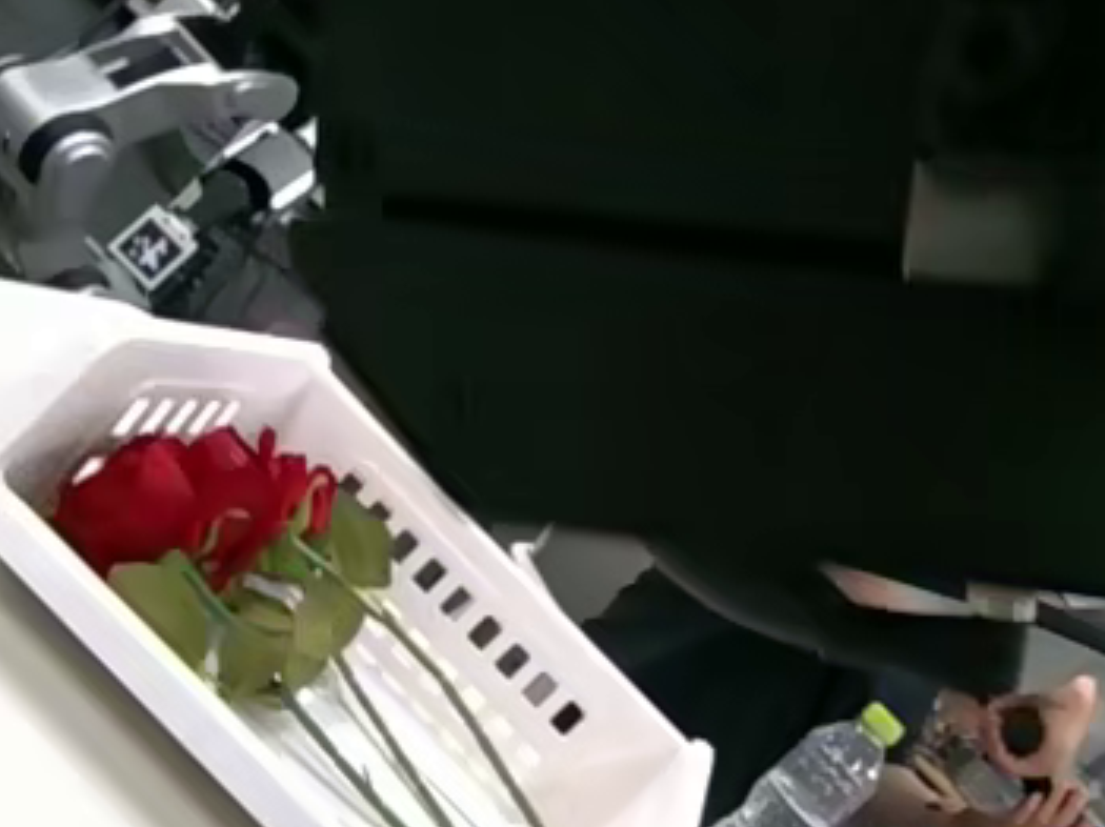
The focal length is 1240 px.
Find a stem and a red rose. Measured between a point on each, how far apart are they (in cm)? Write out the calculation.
Stem: pixel (418, 784), depth ≈ 68.1 cm
Red rose: pixel (143, 497), depth ≈ 56.4 cm
Offset across the image ≈ 18.4 cm
Depth offset = 68.1 - 56.4 = 11.7 cm
Straight-line distance = sqrt(offset across the image^2 + depth offset^2) = sqrt(18.4^2 + 11.7^2) = 21.8 cm
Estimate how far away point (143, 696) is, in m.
0.53
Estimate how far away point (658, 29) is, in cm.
8.0
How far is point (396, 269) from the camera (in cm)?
8.8
